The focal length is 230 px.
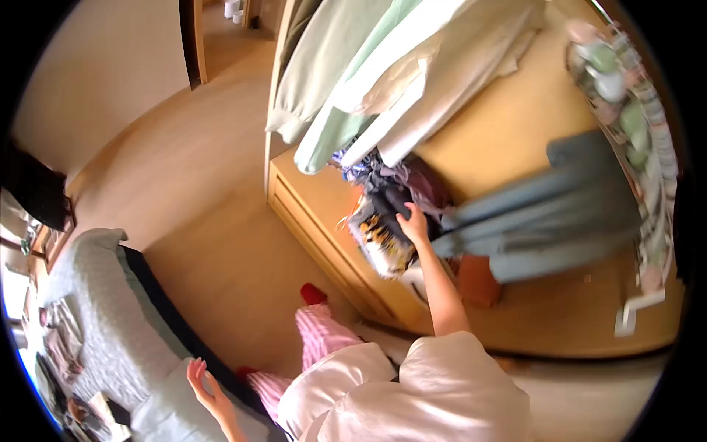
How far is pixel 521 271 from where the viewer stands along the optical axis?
349 millimetres

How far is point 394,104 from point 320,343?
62.1cm

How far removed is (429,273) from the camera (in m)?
0.464

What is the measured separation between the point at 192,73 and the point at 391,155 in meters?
1.663

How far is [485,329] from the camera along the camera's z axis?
524 millimetres

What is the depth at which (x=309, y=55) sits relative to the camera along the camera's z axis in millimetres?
340

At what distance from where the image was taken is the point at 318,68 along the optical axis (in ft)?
1.217

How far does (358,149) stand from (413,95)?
25.6 centimetres

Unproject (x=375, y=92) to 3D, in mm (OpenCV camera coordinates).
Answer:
(51, -214, 316)

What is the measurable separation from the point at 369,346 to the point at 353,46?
64.9cm

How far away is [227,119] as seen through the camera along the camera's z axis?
4.118ft

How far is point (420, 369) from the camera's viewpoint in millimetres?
250

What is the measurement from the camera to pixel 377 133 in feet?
1.591

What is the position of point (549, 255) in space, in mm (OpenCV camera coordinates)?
(419, 59, 321)

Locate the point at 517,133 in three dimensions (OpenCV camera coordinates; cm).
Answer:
(51.3, -27.6, 48.6)

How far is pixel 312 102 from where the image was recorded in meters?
0.453
